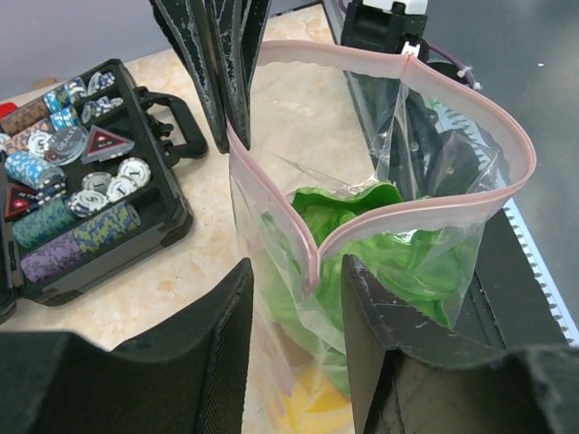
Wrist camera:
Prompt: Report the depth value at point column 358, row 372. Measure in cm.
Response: 10.4 cm

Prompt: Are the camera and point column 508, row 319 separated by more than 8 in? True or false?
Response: true

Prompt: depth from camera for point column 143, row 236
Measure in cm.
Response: 48.4 cm

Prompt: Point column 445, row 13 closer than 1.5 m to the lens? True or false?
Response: true

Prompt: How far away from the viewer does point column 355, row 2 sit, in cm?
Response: 42.0 cm

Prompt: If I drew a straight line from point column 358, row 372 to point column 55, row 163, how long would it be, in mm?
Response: 562 mm

